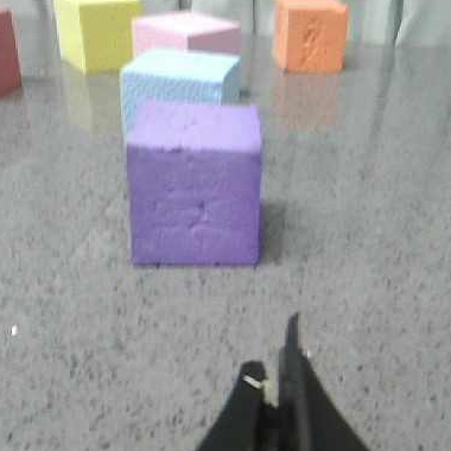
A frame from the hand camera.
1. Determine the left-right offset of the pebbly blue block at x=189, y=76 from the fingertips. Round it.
2in left
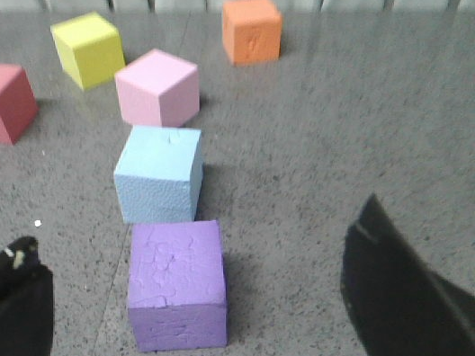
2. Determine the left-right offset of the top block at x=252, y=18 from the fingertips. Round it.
3in right
